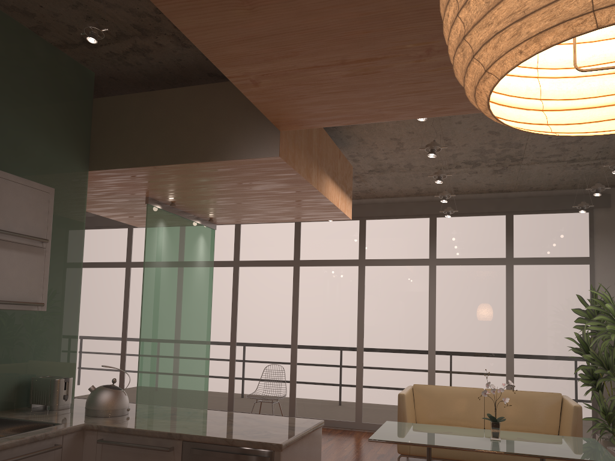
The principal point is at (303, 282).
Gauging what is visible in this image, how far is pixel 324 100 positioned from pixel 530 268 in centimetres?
506

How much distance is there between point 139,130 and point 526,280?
539 cm

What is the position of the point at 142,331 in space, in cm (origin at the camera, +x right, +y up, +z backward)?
(-145, -45, -477)

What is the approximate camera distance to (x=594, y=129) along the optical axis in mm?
742

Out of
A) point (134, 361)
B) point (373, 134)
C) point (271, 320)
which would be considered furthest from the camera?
point (134, 361)

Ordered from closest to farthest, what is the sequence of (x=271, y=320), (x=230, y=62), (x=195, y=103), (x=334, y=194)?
(x=230, y=62) < (x=195, y=103) < (x=334, y=194) < (x=271, y=320)

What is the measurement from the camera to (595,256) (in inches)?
271

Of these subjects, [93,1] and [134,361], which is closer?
[93,1]

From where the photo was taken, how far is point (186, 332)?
216 inches

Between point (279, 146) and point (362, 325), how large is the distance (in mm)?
4570

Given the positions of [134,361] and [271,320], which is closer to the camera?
[271,320]

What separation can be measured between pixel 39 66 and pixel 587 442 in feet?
17.1

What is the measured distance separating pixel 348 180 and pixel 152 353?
2584mm

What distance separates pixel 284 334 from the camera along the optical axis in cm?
812

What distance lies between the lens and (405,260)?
25.1 feet

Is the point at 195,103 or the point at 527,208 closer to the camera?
the point at 195,103

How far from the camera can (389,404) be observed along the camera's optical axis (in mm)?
7533

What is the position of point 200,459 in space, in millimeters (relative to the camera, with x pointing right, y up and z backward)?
(-537, -928, -2769)

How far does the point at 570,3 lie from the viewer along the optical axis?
0.47 m

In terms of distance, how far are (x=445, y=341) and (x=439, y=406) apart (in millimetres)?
1460

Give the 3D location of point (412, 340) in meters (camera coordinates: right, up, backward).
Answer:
(1.54, -0.82, -7.51)

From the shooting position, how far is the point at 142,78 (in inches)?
165

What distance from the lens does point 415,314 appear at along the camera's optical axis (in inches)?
297
